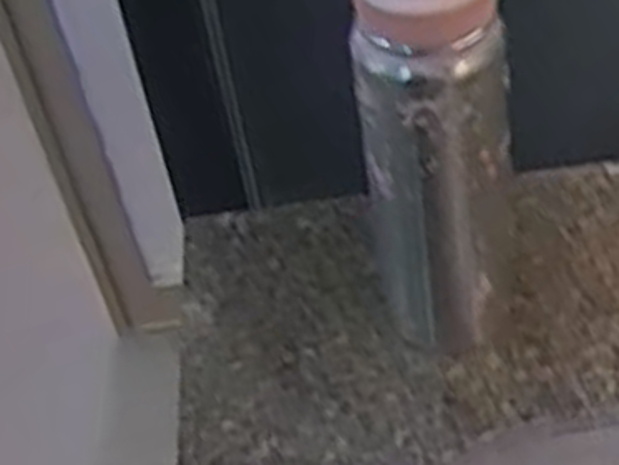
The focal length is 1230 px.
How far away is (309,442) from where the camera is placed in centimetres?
69.7

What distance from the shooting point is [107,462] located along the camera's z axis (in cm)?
203.9

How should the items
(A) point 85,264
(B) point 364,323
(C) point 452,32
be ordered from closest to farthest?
1. (C) point 452,32
2. (B) point 364,323
3. (A) point 85,264

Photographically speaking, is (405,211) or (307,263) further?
(307,263)

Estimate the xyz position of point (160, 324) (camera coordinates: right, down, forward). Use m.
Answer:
(-0.221, 0.137, 1.863)

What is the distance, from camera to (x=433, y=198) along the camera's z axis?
64.7 centimetres

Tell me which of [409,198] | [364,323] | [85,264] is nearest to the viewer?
[409,198]

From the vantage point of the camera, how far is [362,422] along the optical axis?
0.70 m

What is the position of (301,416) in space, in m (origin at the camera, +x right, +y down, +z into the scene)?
(-0.005, 0.105, 0.711)

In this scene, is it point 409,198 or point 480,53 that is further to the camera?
point 409,198

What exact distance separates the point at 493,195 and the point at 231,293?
0.736ft

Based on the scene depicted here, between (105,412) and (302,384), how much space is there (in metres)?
1.33

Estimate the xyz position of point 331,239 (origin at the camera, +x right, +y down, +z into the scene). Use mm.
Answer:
(14, 5, 800)

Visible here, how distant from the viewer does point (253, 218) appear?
838 mm

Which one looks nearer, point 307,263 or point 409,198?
point 409,198

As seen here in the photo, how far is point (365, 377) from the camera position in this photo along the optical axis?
2.376 ft

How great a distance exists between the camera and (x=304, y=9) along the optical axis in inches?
50.47

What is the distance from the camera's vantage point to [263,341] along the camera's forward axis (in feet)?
2.48

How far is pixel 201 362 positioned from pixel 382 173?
0.18 meters

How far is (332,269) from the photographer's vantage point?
30.75 inches

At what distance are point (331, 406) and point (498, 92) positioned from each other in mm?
213

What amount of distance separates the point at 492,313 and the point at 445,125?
17.9cm

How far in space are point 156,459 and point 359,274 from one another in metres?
1.32
